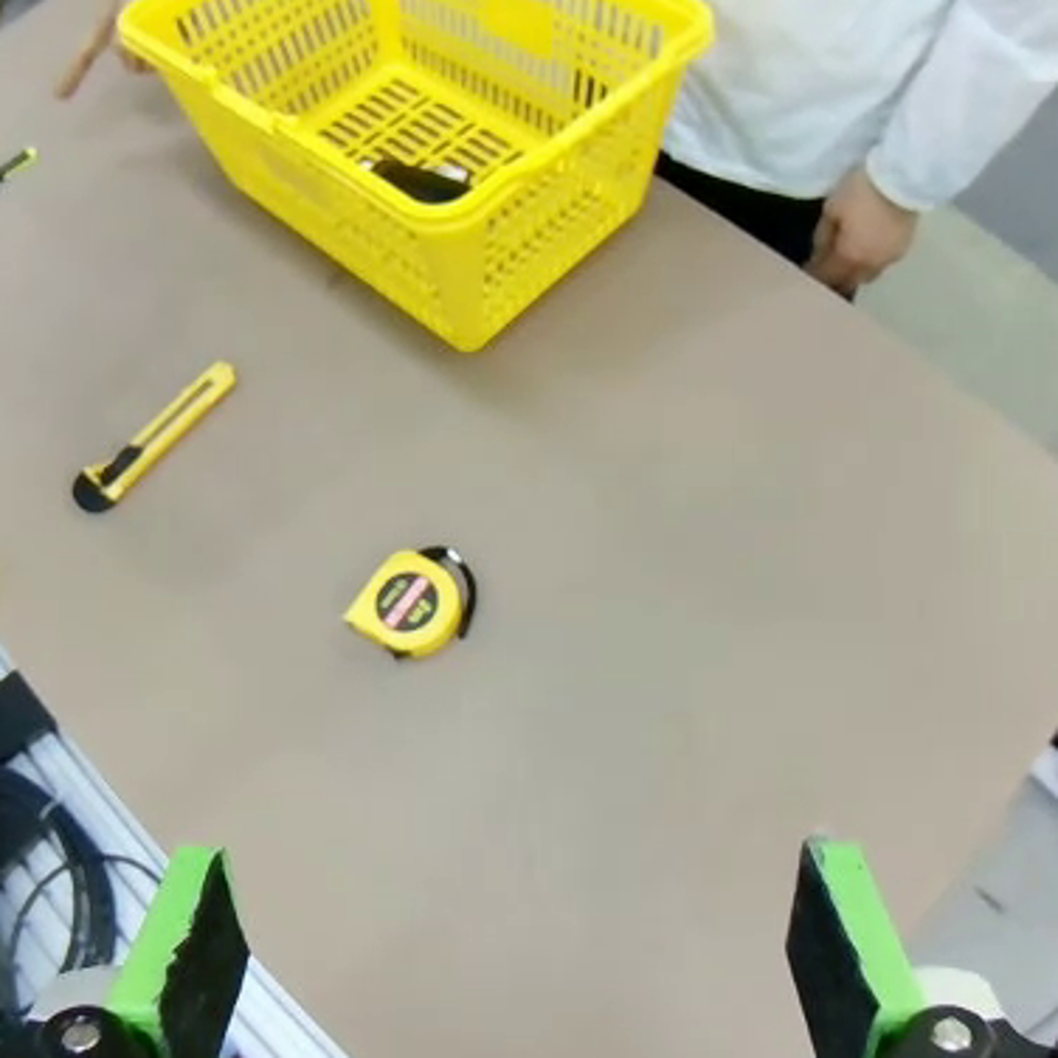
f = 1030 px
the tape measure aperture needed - 0.07 m
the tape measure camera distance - 0.61 m
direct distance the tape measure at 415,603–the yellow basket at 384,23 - 0.51 m
